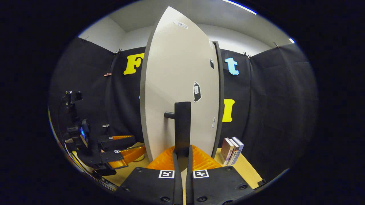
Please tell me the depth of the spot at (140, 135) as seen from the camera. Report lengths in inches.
10.6 in
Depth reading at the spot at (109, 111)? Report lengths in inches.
10.2 in
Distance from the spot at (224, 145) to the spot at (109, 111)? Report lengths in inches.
15.0 in
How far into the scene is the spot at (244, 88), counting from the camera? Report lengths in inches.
10.1 in
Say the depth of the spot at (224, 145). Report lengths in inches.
6.6 in
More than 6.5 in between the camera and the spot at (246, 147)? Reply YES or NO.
YES
